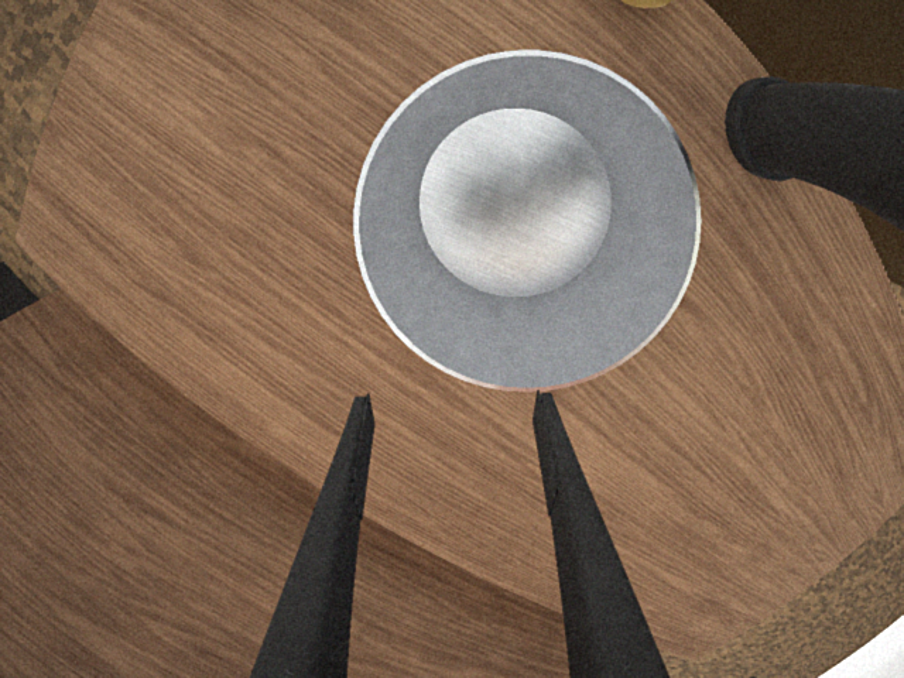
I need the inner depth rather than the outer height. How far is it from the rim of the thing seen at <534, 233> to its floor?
0.111 metres
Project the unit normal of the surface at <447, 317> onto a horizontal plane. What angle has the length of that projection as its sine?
78 degrees
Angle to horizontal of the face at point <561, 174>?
0 degrees
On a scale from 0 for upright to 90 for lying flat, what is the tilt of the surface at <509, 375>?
3 degrees
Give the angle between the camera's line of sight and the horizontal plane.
65 degrees
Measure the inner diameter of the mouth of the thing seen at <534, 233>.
0.195 metres
